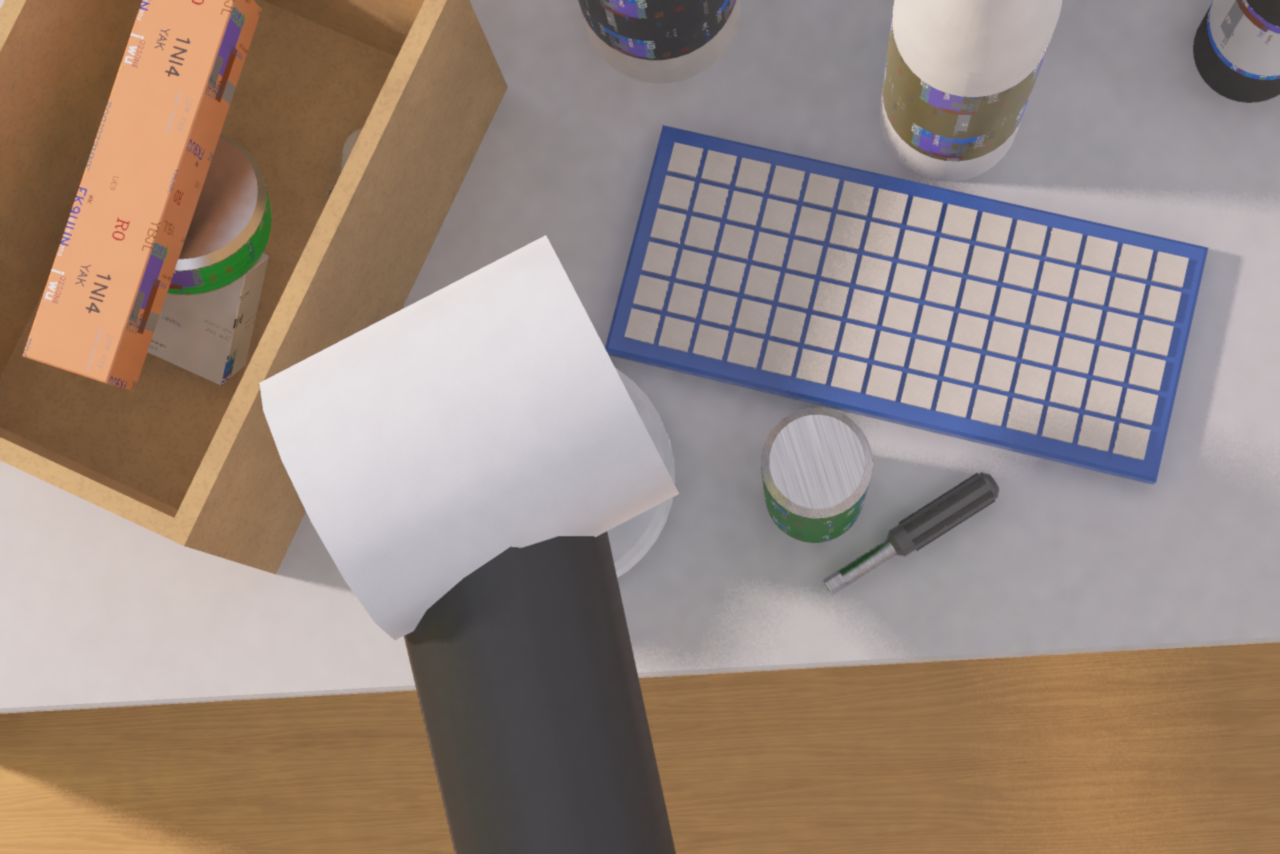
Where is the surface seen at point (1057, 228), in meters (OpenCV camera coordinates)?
(0.224, -0.106, 1.095)

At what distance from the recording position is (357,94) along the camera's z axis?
114.8 centimetres

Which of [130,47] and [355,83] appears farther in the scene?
[355,83]

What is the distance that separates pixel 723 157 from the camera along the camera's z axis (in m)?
1.11

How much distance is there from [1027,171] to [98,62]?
1.656 ft

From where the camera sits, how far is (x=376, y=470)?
2.086ft

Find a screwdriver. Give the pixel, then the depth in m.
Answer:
(921,527), 1.074 m

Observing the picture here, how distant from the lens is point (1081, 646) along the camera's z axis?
1075 mm

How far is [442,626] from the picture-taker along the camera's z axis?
664mm

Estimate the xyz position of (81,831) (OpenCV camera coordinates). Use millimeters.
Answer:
(-499, 362, 1826)

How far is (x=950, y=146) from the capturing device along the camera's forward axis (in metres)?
1.05

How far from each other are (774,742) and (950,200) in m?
0.80

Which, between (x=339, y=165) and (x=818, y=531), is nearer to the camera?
(x=818, y=531)

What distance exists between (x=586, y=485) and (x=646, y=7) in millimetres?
436

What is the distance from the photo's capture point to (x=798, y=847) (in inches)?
69.94

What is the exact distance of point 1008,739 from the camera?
69.95 inches

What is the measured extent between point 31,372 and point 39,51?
0.648 feet
